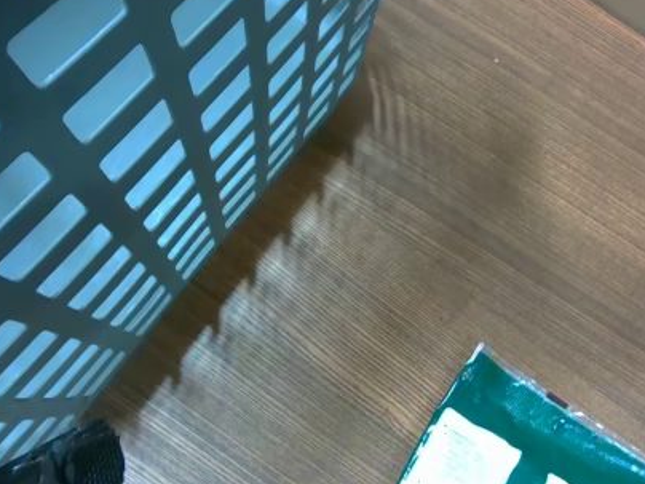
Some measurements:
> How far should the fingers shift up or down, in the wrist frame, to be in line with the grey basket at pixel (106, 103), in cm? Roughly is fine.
Up: 5 centimetres.
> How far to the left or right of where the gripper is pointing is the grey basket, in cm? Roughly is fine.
Left: 7 centimetres.
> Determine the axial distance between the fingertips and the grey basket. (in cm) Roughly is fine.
6 centimetres.
